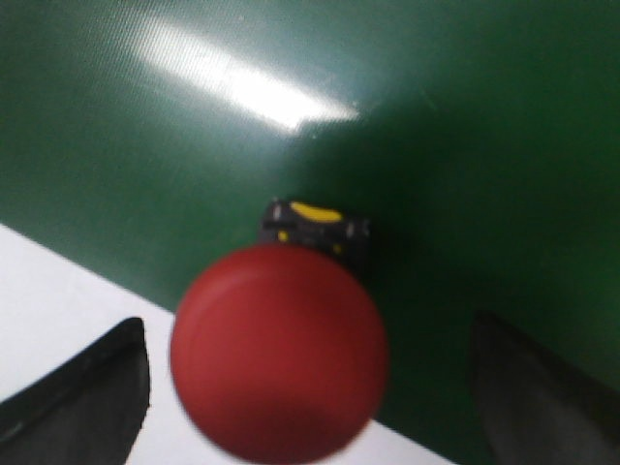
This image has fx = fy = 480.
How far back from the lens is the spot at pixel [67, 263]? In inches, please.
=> 9.5 in
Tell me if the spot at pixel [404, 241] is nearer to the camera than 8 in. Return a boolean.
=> true
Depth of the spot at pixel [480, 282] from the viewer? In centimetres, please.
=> 15.1 cm
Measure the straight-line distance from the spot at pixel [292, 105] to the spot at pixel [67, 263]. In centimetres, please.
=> 16.0 cm
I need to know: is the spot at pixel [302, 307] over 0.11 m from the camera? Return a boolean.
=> false
